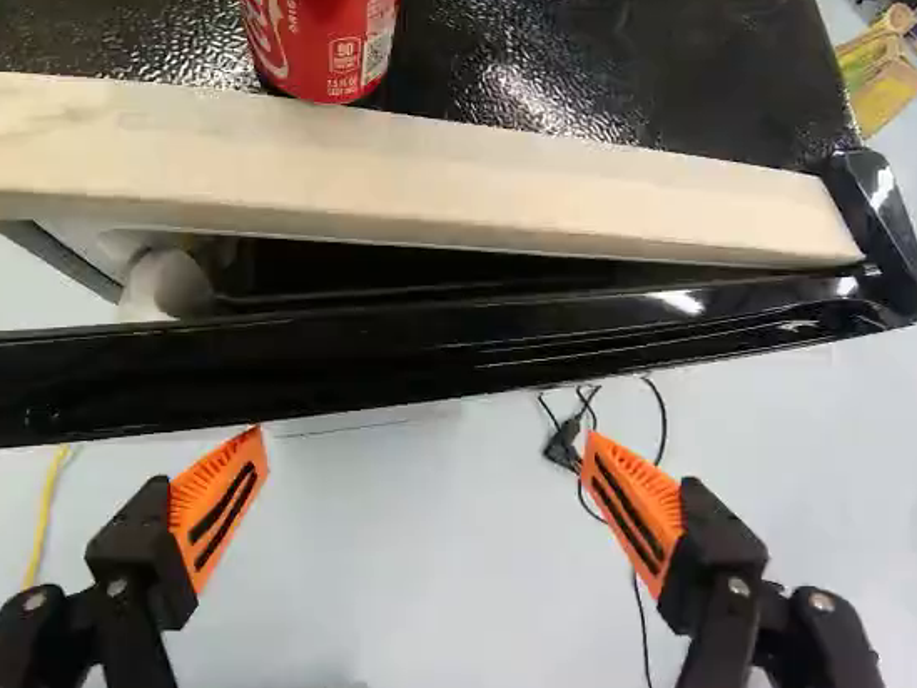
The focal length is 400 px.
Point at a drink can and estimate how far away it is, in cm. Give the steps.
Location: (309, 22)
Endpoints: (244, 21), (395, 21)
Size in the image = 395 - 244 = 151 px
True size: about 5.9 cm
Distance = focal length * true size / size in the image = 400 * 5.9 / 151 = 15.6 cm
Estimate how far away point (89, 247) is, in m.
0.187
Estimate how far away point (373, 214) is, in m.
0.170
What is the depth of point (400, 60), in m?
0.198
